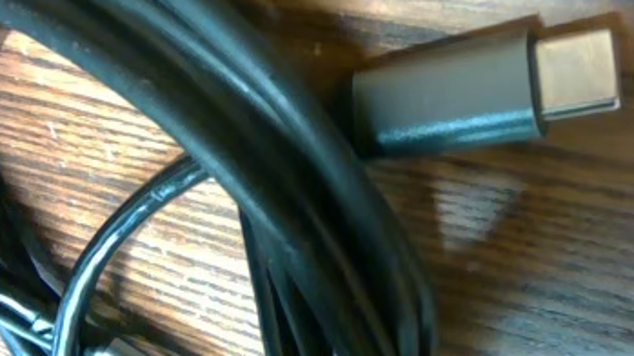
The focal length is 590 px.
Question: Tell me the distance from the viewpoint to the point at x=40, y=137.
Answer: 110 millimetres

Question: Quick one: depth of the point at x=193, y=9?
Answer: 65 millimetres

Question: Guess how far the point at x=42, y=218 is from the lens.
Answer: 125 millimetres

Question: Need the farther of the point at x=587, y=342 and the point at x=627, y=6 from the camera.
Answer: the point at x=587, y=342

